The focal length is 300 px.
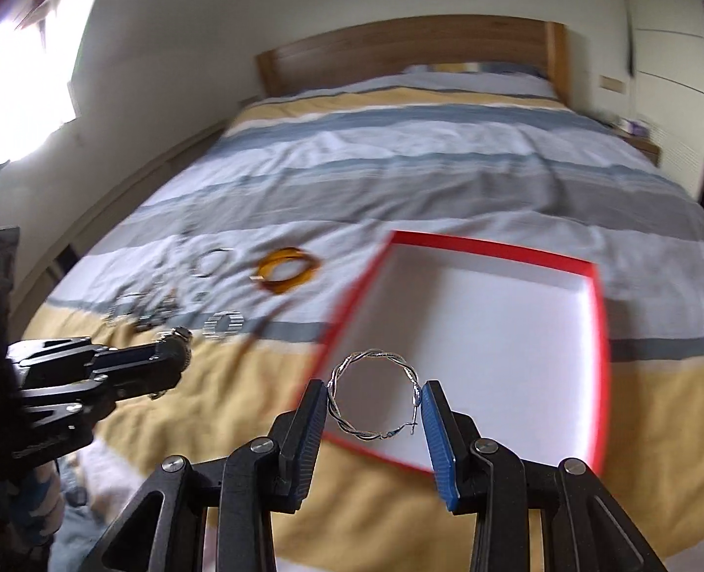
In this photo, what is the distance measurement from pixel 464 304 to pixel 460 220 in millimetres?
140

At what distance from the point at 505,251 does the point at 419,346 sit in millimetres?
121

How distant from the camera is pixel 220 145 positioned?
123.9 centimetres

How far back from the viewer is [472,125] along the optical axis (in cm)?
70.0

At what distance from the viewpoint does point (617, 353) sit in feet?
0.587

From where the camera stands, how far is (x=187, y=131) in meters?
1.629

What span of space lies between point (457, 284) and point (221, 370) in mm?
242

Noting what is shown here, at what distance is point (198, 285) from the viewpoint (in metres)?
0.389

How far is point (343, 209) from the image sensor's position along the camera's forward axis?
444mm

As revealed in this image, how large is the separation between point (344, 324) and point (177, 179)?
1.091 metres

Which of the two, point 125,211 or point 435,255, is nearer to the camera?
point 435,255

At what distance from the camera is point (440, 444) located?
0.078 meters

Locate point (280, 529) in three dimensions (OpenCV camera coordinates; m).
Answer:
(-0.053, 0.163, 0.152)

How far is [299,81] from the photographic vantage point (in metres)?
1.581

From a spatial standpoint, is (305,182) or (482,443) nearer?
(482,443)

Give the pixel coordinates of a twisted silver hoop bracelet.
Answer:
[338,403]

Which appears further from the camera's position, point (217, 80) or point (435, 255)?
point (217, 80)

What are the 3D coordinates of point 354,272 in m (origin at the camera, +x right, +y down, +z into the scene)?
(0.003, -0.014, 0.328)
